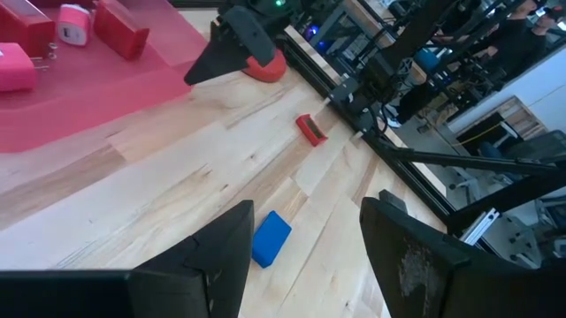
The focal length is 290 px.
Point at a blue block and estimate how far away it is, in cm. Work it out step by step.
Pixel: (271, 233)
Edge pixels: (255, 261), (281, 218)
Size in the image = sqrt((281 - 255)**2 + (261 - 218)**2) = 50 px
Real size ~ 6.3 cm
Distance = focal length * real size / size in the image = 290 * 6.3 / 50 = 36.5 cm
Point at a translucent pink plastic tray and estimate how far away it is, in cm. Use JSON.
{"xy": [64, 110], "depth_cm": 24.0}
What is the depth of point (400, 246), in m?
0.076
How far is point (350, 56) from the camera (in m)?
3.199
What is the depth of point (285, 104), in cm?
56.3
